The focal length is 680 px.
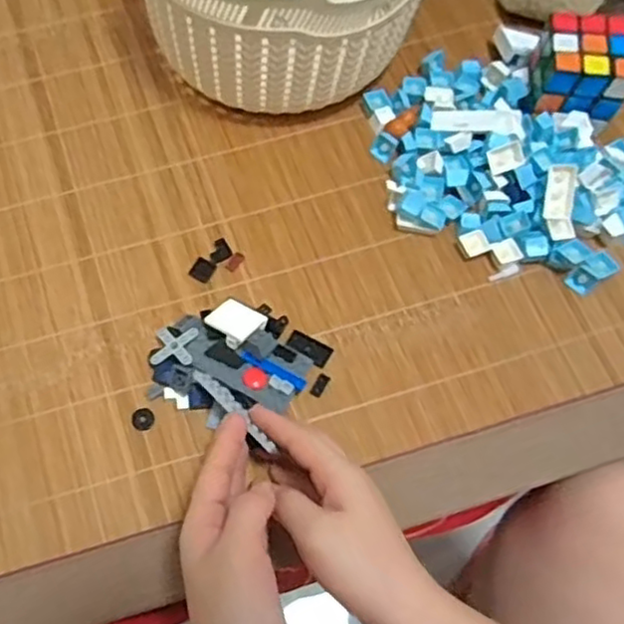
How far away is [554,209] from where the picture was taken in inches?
21.15

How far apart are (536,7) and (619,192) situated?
178 mm

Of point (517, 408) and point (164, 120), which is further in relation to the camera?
point (164, 120)

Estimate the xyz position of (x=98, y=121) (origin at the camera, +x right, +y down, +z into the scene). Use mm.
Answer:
(-177, -154, 557)

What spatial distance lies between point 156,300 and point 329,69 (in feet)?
0.690

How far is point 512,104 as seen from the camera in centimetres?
59.4

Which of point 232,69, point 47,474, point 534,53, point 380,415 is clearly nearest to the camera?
point 47,474

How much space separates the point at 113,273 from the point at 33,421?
12.7cm

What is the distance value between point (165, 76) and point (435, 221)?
0.839 feet

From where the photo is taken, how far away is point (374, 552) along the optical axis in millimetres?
344

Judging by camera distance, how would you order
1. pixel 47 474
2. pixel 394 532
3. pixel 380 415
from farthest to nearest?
pixel 380 415 > pixel 47 474 > pixel 394 532

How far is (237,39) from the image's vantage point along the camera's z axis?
1.614 ft

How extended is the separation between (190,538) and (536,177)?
37.3cm

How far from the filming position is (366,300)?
0.509 m

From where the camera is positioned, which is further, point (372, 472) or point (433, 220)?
point (433, 220)

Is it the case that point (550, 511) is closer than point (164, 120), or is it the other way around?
point (550, 511)

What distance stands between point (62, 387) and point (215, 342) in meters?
0.112

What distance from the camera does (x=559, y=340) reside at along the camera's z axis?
511mm

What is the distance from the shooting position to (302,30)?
48.7 cm

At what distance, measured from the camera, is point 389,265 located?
0.527m

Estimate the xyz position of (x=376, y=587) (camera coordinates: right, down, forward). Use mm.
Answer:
(32, 140, 336)

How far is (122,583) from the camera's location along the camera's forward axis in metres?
0.390

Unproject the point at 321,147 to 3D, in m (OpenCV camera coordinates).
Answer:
(0.004, -0.129, 0.573)
